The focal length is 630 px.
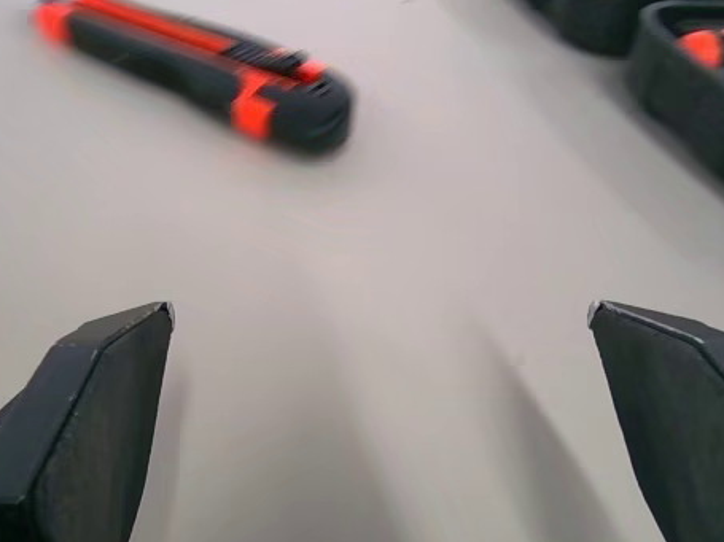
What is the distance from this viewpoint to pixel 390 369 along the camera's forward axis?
136mm

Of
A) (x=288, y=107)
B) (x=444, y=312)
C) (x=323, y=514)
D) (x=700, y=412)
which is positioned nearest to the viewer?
(x=700, y=412)

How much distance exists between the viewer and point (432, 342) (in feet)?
0.47

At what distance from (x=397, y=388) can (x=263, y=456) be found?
0.03 meters

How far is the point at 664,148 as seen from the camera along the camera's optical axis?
223 millimetres

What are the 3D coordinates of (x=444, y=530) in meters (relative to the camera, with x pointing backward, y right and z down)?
(-0.110, 0.015, 0.046)

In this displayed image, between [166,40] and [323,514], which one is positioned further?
[166,40]

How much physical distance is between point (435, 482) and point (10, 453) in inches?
3.08

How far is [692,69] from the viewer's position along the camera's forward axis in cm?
21.4

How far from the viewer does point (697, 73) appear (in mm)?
211

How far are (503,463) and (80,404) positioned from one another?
0.08 m

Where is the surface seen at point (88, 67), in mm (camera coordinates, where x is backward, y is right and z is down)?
(-224, -99, -74)

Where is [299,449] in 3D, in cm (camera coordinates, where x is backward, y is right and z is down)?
(-11.8, -1.2, 3.4)

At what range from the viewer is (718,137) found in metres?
0.20

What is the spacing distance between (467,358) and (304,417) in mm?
40

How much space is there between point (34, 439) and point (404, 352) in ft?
0.29

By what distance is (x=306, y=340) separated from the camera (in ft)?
0.46

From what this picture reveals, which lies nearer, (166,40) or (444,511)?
(444,511)

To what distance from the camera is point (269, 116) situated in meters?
0.20

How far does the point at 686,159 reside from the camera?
0.22m

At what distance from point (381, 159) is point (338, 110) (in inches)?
0.80

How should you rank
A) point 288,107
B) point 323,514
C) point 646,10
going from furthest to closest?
point 646,10 > point 288,107 > point 323,514

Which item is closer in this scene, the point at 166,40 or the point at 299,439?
the point at 299,439
